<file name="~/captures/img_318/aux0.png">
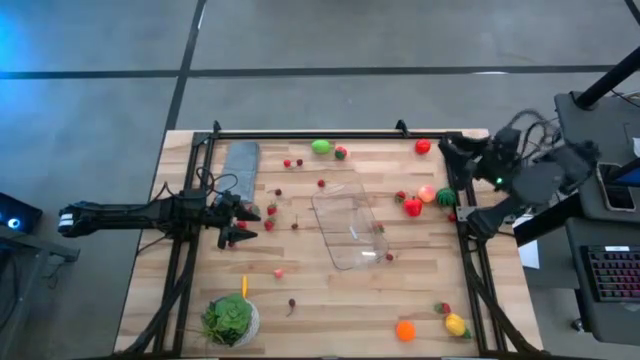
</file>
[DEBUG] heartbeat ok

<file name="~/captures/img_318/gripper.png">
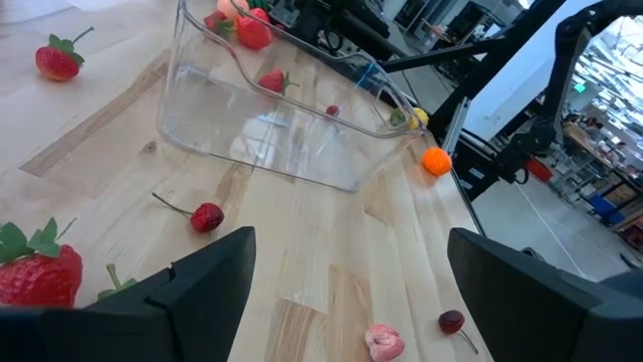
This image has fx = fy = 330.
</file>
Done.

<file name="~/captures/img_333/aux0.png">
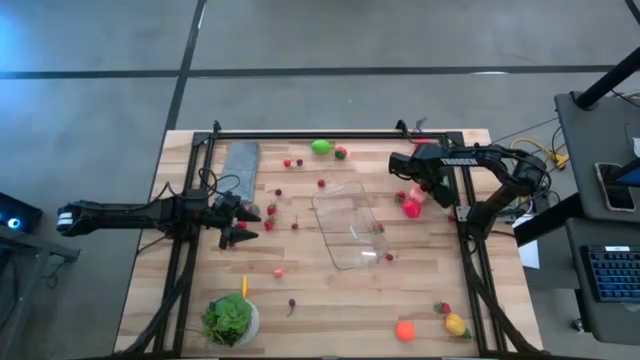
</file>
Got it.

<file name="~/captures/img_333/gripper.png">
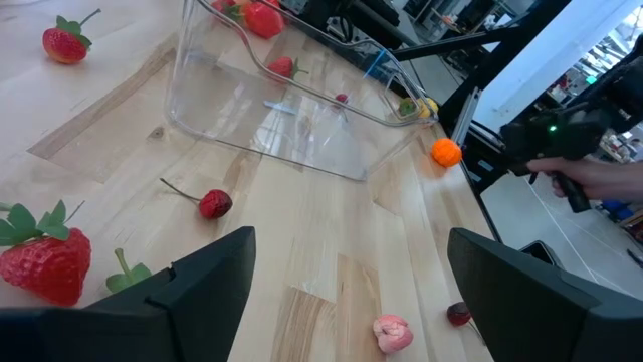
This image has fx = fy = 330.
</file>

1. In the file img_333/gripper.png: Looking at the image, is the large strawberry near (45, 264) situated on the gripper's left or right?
left
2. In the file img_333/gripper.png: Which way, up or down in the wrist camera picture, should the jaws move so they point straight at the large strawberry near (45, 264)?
down
